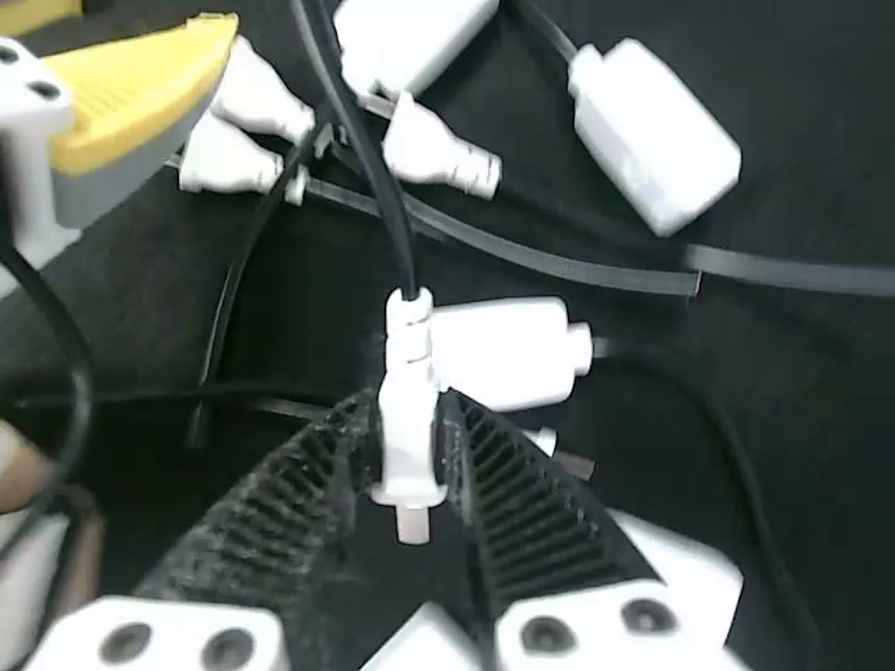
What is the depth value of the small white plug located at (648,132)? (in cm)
18.5 cm
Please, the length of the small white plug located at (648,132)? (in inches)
2.4 in
